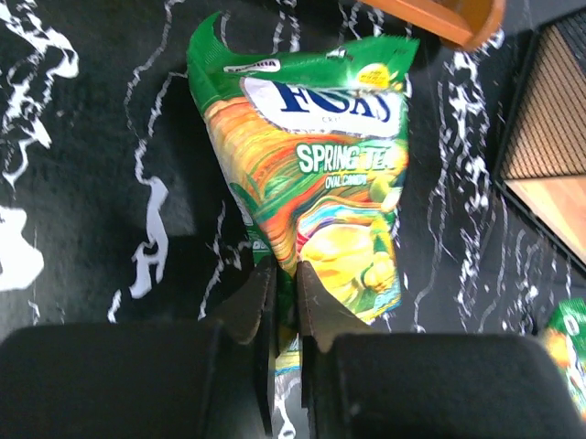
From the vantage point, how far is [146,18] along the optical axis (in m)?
0.151

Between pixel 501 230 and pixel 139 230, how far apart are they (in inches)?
11.41

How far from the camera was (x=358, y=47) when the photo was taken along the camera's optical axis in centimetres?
16.8

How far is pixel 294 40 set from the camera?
190 mm

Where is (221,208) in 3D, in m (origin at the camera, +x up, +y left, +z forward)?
(0.007, 0.035, 0.173)

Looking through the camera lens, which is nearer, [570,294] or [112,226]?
[112,226]

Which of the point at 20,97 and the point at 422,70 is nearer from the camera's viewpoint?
the point at 20,97

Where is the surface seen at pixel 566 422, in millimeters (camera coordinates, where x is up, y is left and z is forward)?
(-17, -23, 30)

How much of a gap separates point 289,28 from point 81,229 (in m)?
0.142

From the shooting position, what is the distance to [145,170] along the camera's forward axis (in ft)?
0.505

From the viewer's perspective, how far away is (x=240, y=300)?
9.6cm

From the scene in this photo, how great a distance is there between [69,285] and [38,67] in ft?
0.277

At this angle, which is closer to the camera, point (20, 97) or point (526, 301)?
point (20, 97)

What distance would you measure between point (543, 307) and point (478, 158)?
0.186 m

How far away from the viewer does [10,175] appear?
0.130 metres

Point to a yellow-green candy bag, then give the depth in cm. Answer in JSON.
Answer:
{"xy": [320, 183], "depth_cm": 14.5}

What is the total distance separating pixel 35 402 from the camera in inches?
1.16

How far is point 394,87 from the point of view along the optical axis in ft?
0.628
